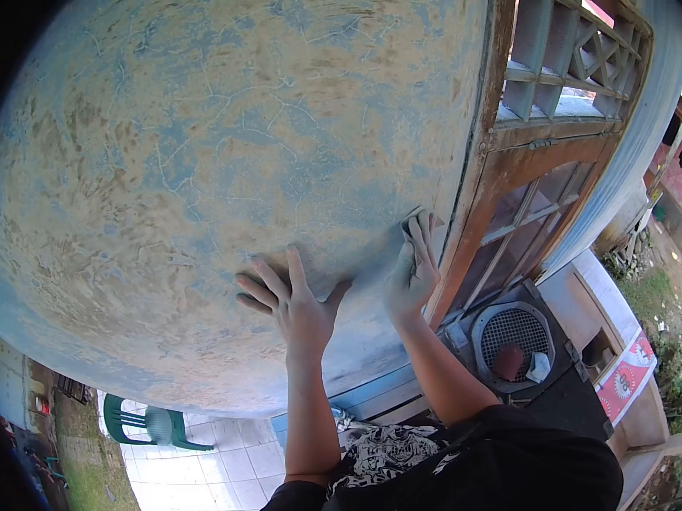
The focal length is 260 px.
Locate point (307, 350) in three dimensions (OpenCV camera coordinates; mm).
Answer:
(-49, 133, 353)

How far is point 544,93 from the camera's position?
0.833 ft

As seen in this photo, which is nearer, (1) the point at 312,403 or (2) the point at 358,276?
(1) the point at 312,403

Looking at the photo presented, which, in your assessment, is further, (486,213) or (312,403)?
(486,213)

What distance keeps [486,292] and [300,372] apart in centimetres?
124.9

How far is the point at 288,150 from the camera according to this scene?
0.212 m

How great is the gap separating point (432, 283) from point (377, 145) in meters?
0.201

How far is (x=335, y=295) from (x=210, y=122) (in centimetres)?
31.2

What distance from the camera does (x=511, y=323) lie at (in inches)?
30.09

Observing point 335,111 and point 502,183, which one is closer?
point 335,111

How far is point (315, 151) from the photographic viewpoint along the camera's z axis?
22.3cm

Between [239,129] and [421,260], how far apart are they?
0.880 feet

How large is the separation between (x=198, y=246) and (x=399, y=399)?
4.679ft

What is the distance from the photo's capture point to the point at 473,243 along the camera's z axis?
495 mm

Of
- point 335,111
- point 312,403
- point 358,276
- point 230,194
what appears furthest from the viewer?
point 358,276

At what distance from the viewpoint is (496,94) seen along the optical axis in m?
0.219

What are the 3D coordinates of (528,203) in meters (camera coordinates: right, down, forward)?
(0.392, -0.117, 0.444)

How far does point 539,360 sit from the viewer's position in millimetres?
636

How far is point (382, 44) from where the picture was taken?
154mm

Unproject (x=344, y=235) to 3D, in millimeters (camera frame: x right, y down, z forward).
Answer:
(4, -26, 329)

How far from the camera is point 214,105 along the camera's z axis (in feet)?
0.508

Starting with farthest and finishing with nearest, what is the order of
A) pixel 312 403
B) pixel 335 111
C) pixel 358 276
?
1. pixel 358 276
2. pixel 312 403
3. pixel 335 111

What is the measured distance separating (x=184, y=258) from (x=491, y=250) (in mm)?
644
